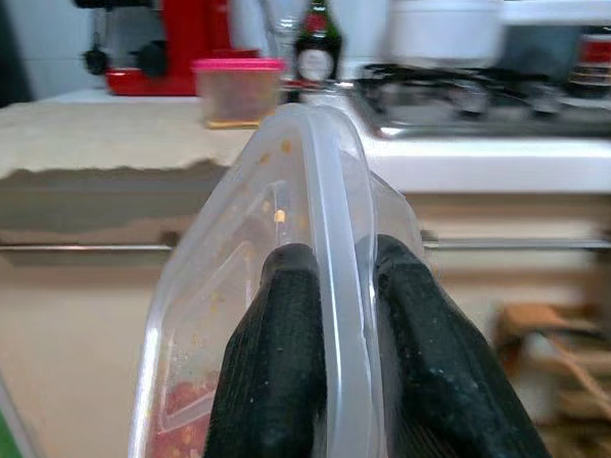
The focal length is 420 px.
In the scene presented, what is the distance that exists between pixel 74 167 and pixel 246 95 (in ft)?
0.634

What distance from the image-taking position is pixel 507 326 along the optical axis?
17.17 inches

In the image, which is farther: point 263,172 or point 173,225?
point 173,225

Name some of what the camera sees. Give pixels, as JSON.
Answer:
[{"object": "clear plastic container", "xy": [288, 189]}]

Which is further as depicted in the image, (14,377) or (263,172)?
(14,377)

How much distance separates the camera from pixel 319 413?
6.2 centimetres

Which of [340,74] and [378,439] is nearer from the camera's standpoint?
[378,439]

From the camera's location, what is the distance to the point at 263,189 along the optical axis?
0.160m

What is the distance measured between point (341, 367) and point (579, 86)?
31.70 inches

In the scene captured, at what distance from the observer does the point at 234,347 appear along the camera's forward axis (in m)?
0.067

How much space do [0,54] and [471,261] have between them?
903 millimetres

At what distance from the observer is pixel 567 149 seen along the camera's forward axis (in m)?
0.389

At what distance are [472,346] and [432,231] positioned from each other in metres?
0.368

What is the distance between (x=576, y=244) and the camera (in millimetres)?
413

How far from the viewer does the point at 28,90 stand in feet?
2.742

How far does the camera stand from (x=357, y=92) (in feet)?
2.061

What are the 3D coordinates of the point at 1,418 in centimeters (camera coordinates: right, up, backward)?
(-40.7, -25.4, -56.0)

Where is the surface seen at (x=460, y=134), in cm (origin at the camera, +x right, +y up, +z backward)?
(15.6, 9.6, -41.8)
